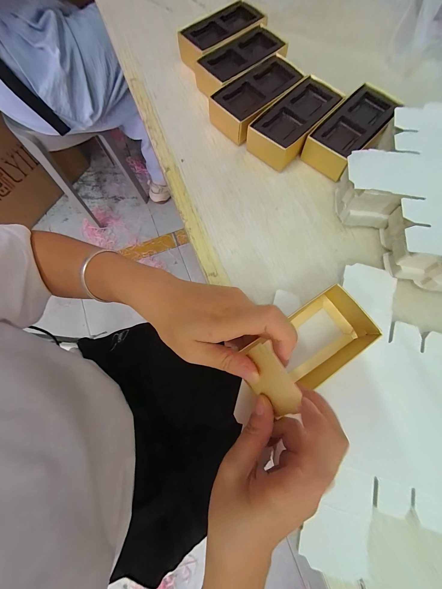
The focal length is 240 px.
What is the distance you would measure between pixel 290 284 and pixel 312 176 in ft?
0.470

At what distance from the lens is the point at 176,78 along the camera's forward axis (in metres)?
0.333

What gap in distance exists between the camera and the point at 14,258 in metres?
0.231

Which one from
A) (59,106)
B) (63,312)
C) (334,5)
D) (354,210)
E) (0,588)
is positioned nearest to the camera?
(0,588)

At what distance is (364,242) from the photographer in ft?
0.866

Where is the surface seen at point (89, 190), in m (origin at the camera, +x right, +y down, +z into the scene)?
(-0.631, -0.502, 1.147)

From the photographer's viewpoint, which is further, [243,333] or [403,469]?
[403,469]

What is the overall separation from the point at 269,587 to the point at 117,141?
1.851 m

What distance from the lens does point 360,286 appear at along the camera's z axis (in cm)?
23.8

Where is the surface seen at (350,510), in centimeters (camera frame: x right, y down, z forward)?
(10.3, 17.2, 19.0)

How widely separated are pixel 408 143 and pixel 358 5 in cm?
25.5

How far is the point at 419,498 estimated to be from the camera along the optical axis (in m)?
0.192

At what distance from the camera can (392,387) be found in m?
0.219

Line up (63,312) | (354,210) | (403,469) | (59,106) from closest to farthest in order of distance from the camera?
(403,469) → (354,210) → (59,106) → (63,312)

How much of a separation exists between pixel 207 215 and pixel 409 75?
0.352m

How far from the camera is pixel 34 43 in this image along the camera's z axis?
51.9 centimetres

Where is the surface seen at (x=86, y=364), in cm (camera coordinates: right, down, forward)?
(-17.4, 9.1, 30.8)

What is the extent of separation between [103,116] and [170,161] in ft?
1.831

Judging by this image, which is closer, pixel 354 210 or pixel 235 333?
pixel 235 333

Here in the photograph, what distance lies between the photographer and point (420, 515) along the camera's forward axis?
0.188m

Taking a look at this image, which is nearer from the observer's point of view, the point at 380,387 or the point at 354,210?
the point at 380,387

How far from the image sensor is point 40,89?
1.833ft

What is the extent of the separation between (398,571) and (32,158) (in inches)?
53.09
